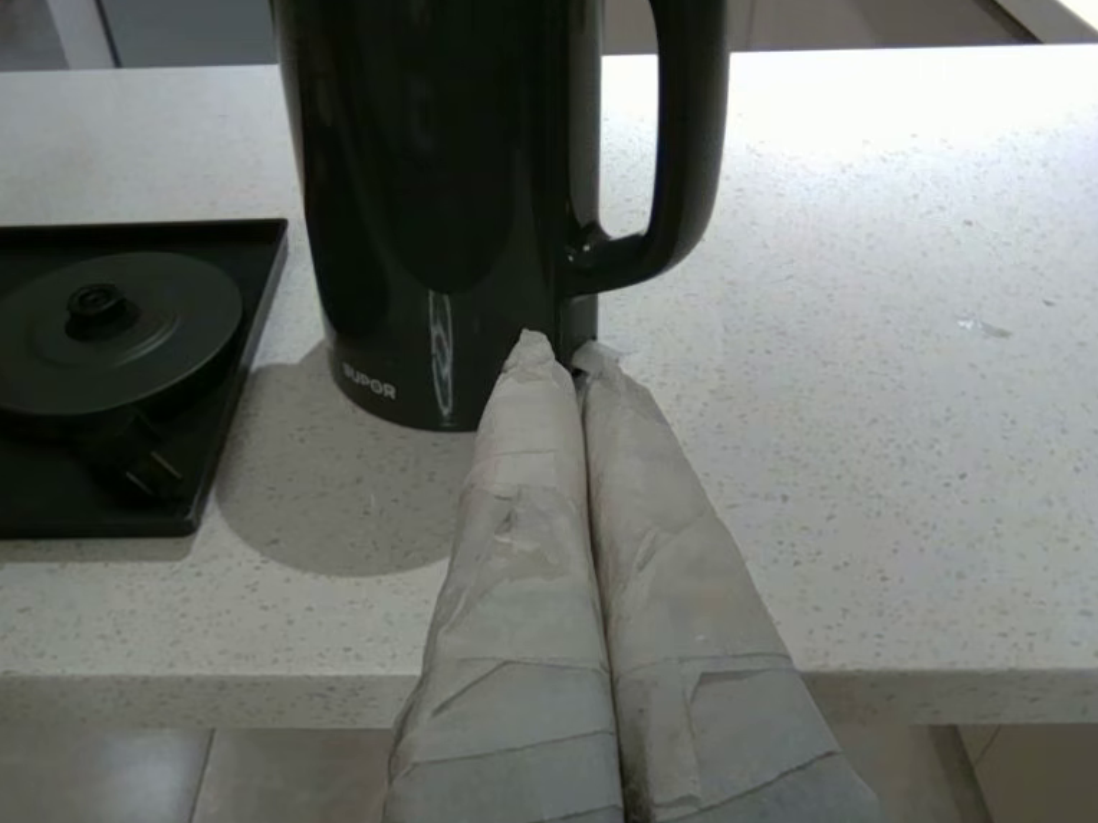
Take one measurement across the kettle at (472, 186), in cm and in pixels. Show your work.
Actual size ≈ 16.3 cm
Opposite edges: (302, 186), (714, 186)
Apparent size = 714 - 302 = 412 px
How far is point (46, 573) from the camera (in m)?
0.385
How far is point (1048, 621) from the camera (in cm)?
34.9
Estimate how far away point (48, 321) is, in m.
0.473
